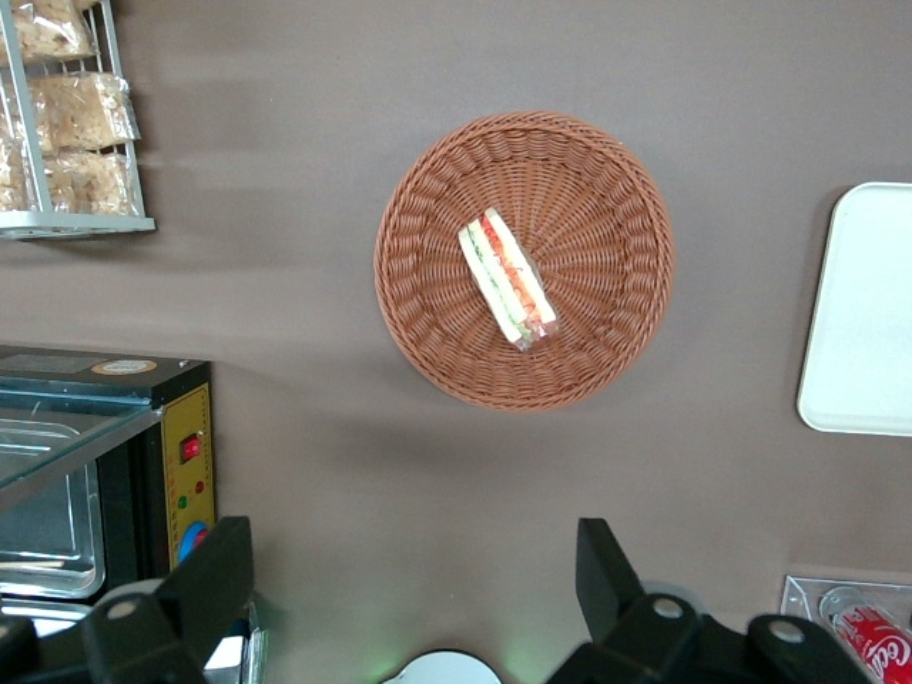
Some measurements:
Prompt: Say whether the sandwich is left of the gripper. Return JSON.
Response: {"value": false}

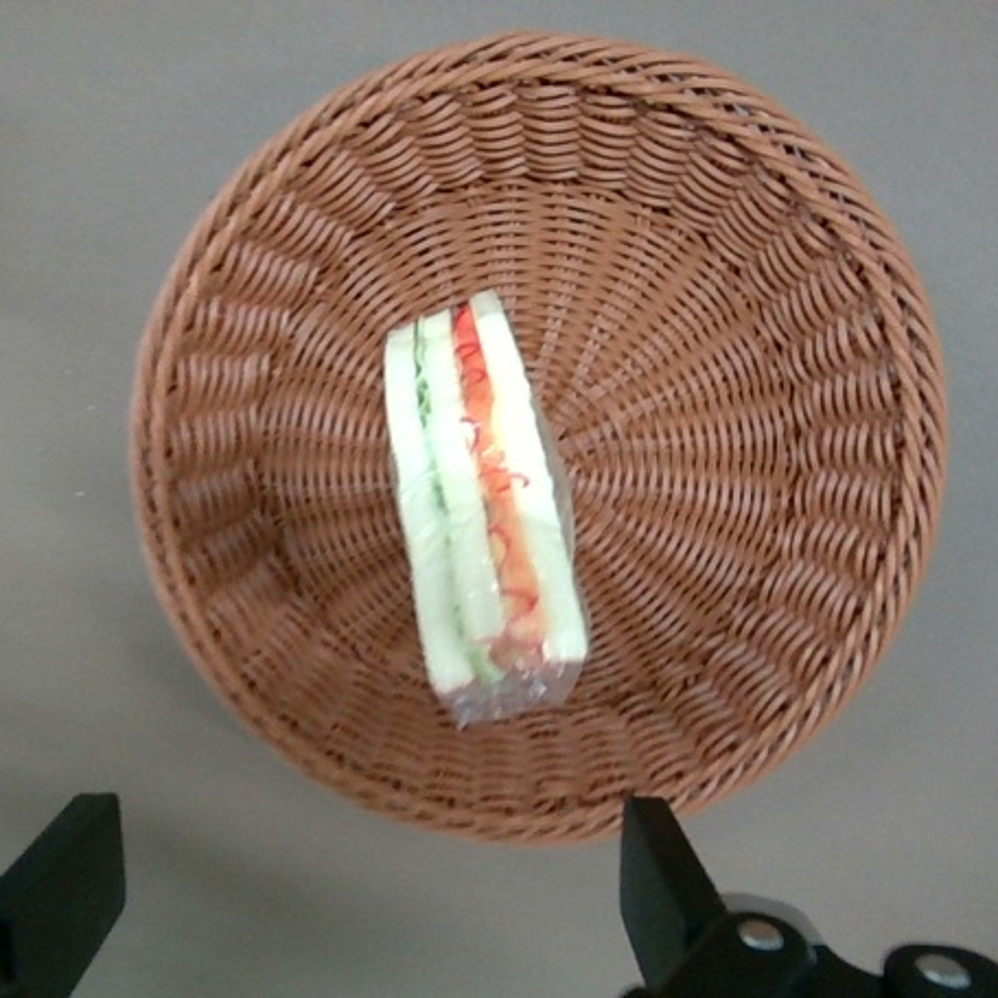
Prompt: Say whether the sandwich is left of the gripper. Return JSON.
Response: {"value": false}

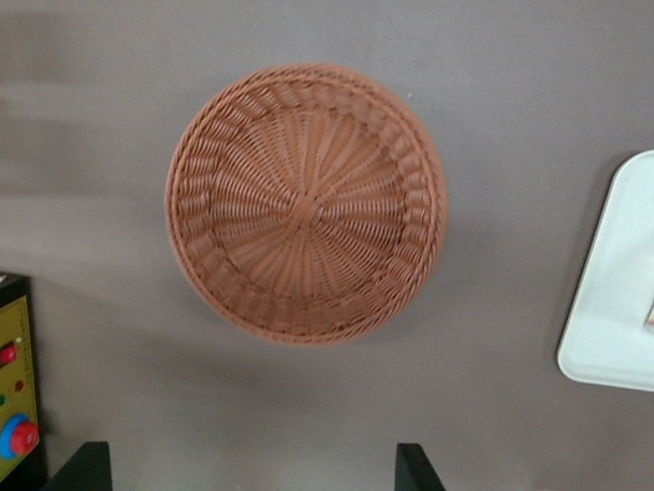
Prompt: Say whether the basket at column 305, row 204 is left of the gripper. Return JSON.
Response: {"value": false}

